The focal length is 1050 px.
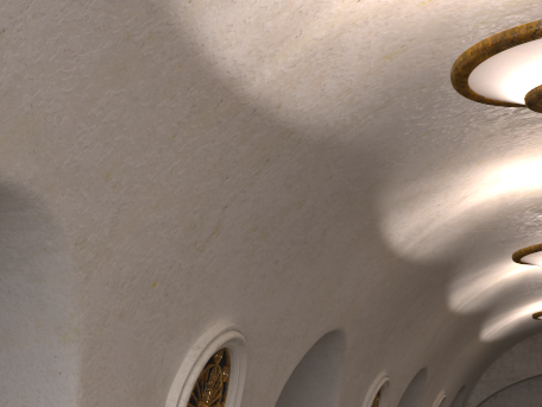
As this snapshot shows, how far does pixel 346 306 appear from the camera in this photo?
9577 millimetres

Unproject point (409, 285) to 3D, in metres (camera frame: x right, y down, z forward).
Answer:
(1.47, 0.86, 11.07)

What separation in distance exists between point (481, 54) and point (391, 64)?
5.71 feet

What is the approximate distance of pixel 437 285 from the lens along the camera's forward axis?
12.1 metres

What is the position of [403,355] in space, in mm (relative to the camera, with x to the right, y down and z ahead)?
(1696, 1941, 13347)

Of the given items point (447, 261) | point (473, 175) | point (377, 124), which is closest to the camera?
point (377, 124)

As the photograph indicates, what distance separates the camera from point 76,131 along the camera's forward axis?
4386mm

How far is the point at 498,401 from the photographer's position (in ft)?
77.4

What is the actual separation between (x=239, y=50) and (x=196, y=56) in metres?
0.28

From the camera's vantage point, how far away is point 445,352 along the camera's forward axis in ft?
53.4

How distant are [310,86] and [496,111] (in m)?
2.15

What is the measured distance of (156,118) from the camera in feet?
15.8

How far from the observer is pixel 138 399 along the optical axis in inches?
238

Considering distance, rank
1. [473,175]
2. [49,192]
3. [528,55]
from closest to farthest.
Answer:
[528,55] → [49,192] → [473,175]

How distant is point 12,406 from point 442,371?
12.7 metres

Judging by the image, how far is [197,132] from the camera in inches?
205

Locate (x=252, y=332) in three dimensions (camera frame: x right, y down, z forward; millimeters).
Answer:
(-131, 928, 7583)

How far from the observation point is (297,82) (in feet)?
18.1

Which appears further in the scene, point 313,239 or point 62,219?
point 313,239

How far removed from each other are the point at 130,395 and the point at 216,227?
1.06 m

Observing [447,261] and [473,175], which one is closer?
[473,175]

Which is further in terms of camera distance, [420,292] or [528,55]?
[420,292]

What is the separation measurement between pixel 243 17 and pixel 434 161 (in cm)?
357
